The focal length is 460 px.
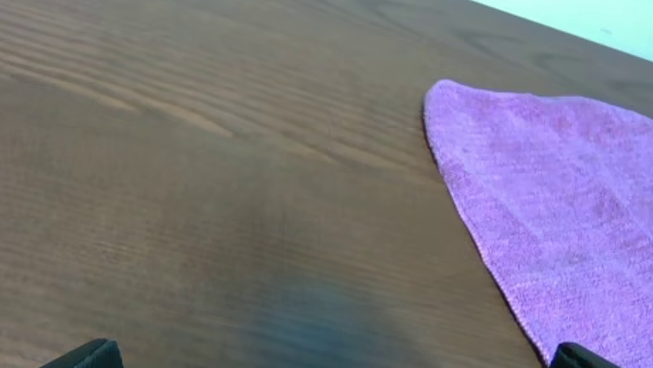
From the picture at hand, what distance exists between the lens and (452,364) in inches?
9.52

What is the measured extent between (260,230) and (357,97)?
6.35 inches

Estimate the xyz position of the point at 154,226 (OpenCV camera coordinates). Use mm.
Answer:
(-93, 23, 247)

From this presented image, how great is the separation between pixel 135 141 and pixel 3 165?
69 mm

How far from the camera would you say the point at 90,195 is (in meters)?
0.249

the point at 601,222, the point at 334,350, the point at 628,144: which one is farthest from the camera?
the point at 628,144

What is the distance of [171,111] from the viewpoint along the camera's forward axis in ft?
1.009

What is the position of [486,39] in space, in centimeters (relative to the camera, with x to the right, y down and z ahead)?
(18.0, -16.2, 52.2)

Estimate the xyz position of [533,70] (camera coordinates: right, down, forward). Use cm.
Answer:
(22.6, -12.4, 50.5)

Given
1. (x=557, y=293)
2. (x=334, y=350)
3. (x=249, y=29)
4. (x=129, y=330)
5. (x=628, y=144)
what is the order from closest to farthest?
(x=129, y=330)
(x=334, y=350)
(x=557, y=293)
(x=249, y=29)
(x=628, y=144)

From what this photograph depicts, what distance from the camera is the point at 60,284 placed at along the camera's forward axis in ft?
0.699

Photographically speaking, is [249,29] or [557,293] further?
[249,29]

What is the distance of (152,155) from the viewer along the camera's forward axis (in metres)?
0.279

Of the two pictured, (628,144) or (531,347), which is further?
(628,144)

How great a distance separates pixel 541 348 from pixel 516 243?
0.075 m

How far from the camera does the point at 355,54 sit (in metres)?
0.421

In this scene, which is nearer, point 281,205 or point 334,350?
point 334,350

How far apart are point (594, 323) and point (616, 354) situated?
0.021m

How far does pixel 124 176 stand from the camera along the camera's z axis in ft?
0.863

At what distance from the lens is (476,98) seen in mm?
414

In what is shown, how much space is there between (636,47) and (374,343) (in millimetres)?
635

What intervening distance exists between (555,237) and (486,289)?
84mm

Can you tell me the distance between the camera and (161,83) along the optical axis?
0.324m
